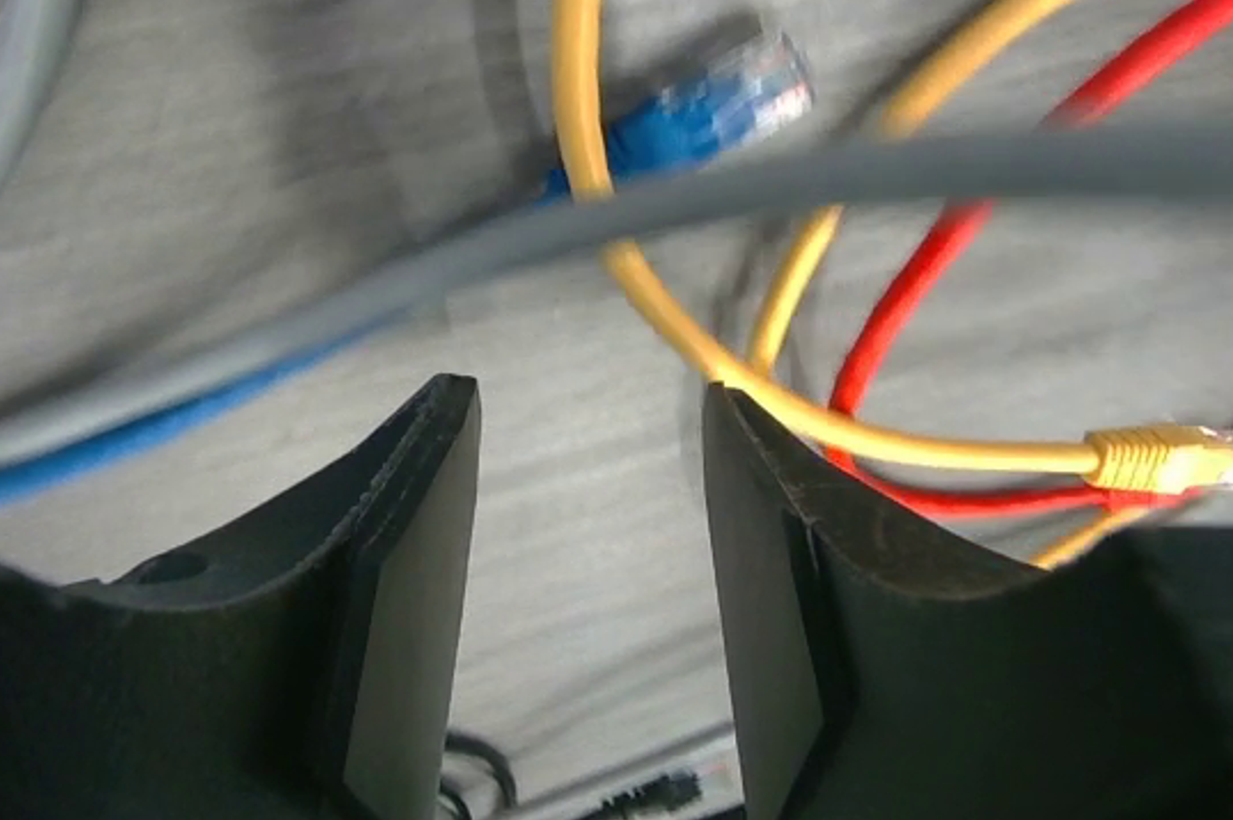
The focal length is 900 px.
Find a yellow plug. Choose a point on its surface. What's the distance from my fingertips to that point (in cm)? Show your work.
Where the fingertips would meet: at (589, 394), depth ≈ 14.9 cm
Yellow plug: at (1169, 461), depth ≈ 19.4 cm
Forward = object depth - fingertip depth = 19.4 - 14.9 = 4.5 cm
Right of the fingertips ≈ 12.5 cm
Down from the fingertips ≈ 2.0 cm
Total distance = √(forward² + right² + down²) = √(4.5² + 12.5² + 2.0²) = 13.4 cm
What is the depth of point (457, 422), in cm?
12.3
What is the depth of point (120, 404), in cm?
14.7
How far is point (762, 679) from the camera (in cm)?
9.7
